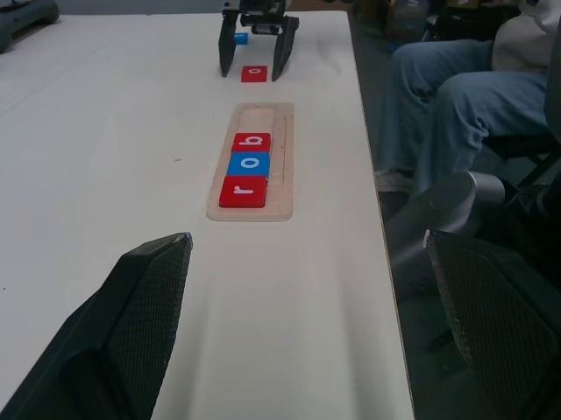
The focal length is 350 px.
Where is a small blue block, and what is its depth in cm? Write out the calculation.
Pixel: (244, 164)
Edges: (230, 163), (269, 164)
Span in the image = sqrt((269 - 230)^2 + (164 - 163)^2) = 39 px
Real span: about 2.9 cm
Depth = focal length * real span / span in the image = 350 * 2.9 / 39 = 26.0 cm
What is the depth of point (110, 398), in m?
0.06
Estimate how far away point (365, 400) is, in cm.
14.2
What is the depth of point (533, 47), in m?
0.88
